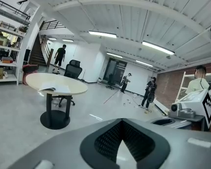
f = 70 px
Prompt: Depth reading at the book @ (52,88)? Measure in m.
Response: 0.7 m

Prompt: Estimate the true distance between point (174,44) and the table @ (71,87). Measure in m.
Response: 3.4 m

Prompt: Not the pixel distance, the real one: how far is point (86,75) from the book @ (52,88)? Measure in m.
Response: 4.5 m

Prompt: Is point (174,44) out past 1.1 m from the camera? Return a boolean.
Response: true

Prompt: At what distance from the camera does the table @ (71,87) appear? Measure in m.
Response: 1.1 m

